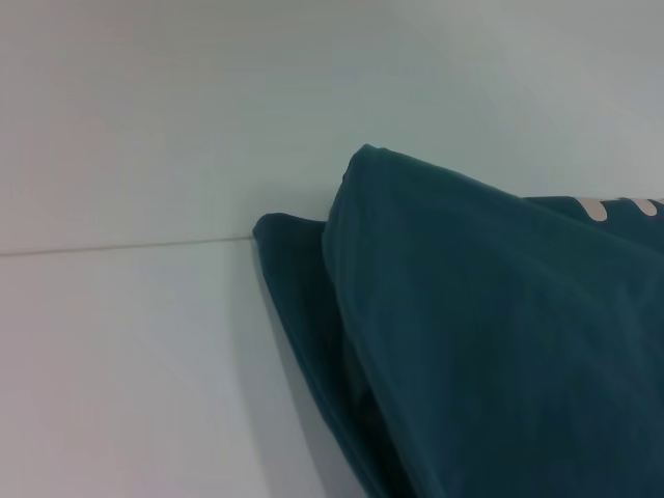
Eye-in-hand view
Q1. what is distance of pixel x=578, y=118 to the camera
Reply in plain English.
A1. 51 centimeters, roughly.

Q2. what is distance of pixel x=512, y=418 to the camera
Reply in plain English.
A2. 25 centimeters, roughly.

Q3. what is distance of pixel x=532, y=346 to the camera
Reply in plain English.
A3. 27 centimeters, roughly.

Q4. what is distance of pixel x=211, y=462 to the camera
Reply in plain English.
A4. 24 centimeters, roughly.

Q5. what is distance of pixel x=247, y=122 to the camera
Reply in plain English.
A5. 43 centimeters, roughly.

Q6. what is distance of pixel x=304, y=118 to the camera
Reply in plain English.
A6. 44 centimeters, roughly.

